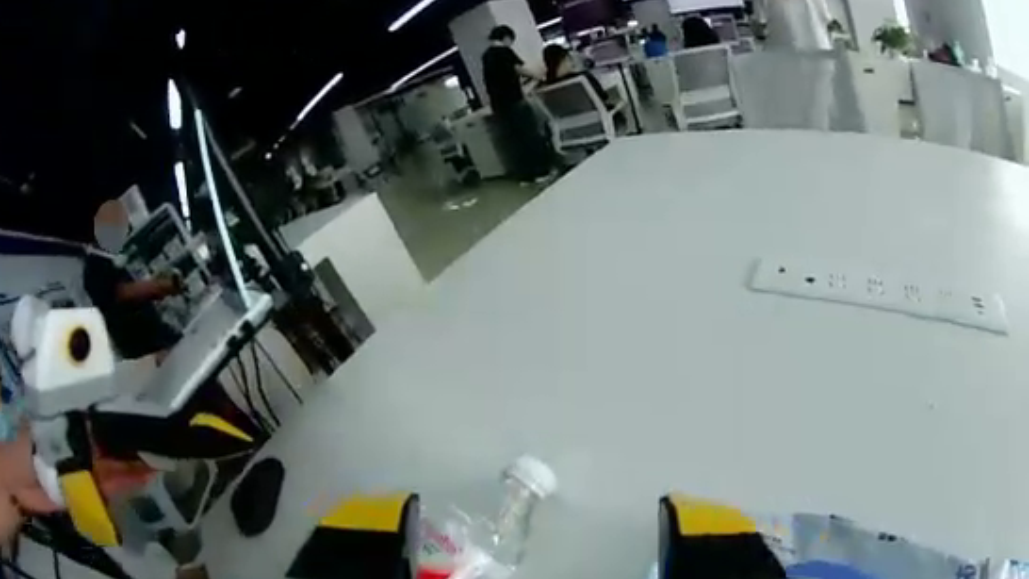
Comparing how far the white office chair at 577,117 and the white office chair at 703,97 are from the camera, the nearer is the white office chair at 703,97.
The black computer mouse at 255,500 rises 2.2 cm from the work surface.
